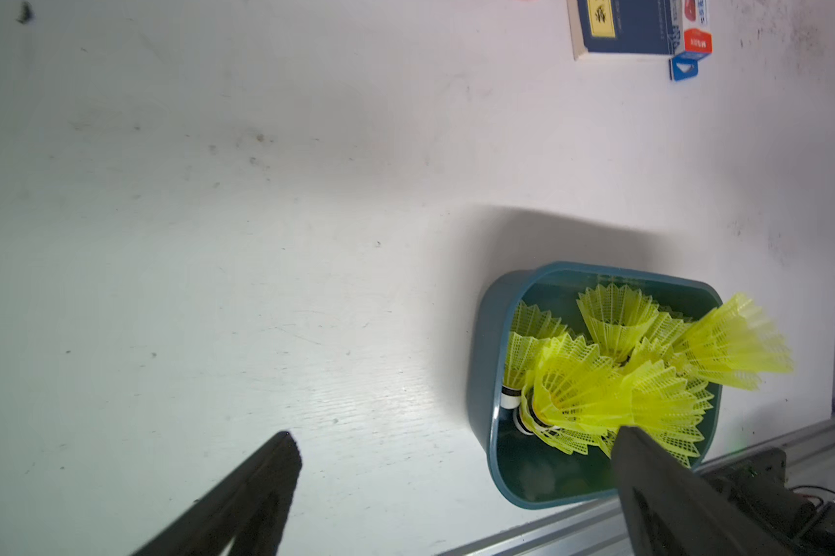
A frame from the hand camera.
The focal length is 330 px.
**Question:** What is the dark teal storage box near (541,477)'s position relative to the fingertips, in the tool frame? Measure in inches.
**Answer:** 2 inches right, 7 inches down, 4 inches forward

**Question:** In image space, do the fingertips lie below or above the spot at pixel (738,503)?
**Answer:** above

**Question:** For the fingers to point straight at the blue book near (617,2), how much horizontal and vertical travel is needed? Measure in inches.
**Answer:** 6 inches right, 6 inches up

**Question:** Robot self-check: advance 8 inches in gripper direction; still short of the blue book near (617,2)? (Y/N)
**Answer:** Y

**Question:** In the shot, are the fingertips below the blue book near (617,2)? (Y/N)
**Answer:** Y

